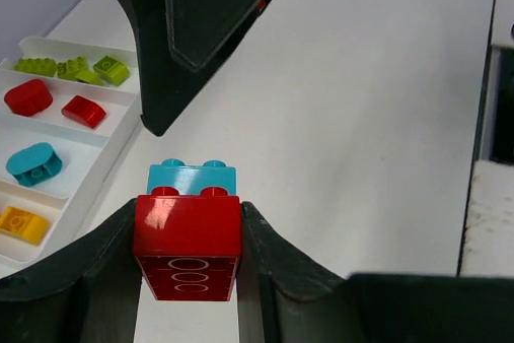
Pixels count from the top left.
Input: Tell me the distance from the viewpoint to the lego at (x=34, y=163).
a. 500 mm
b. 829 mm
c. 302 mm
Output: a
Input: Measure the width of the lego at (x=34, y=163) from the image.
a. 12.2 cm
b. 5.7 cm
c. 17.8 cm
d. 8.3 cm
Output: b
